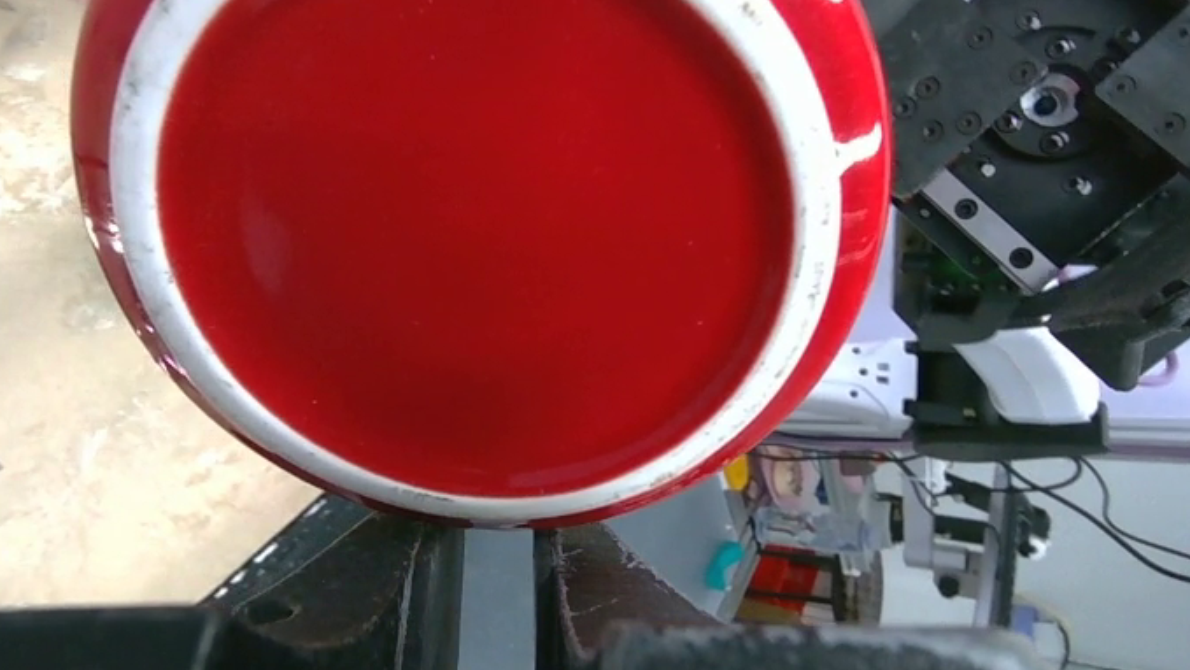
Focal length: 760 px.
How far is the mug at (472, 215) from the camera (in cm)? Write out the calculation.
True span: about 8.5 cm
Edges: (86, 215), (885, 215)
Span in the image = 885 - 86 = 799 px
Distance = focal length * true span / span in the image = 760 * 8.5 / 799 = 8.1 cm
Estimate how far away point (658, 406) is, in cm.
8.8
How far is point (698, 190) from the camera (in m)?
0.08
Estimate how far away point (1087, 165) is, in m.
0.21
